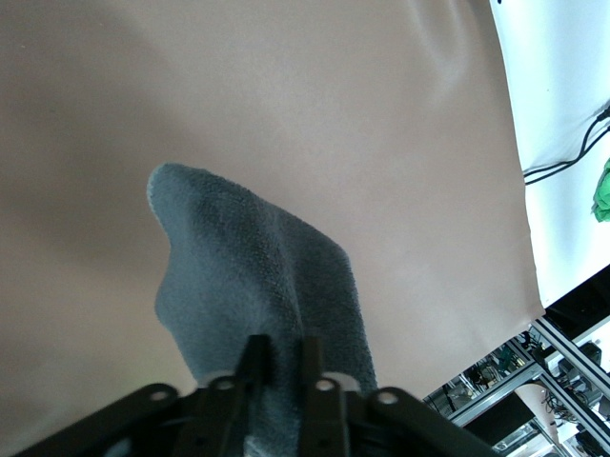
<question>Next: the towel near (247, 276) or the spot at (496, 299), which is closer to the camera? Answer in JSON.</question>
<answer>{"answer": "towel near (247, 276)"}</answer>
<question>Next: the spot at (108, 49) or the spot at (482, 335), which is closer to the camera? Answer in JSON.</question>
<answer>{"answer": "spot at (108, 49)"}</answer>
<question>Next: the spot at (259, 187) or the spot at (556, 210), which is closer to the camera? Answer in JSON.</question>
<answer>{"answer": "spot at (259, 187)"}</answer>
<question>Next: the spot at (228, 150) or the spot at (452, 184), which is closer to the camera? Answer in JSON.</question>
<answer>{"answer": "spot at (228, 150)"}</answer>
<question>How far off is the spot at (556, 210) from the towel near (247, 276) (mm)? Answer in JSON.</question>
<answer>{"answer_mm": 954}</answer>
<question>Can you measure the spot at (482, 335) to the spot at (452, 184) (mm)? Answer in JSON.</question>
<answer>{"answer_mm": 689}</answer>
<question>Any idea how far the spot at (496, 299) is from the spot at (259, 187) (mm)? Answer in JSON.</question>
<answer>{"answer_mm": 828}</answer>
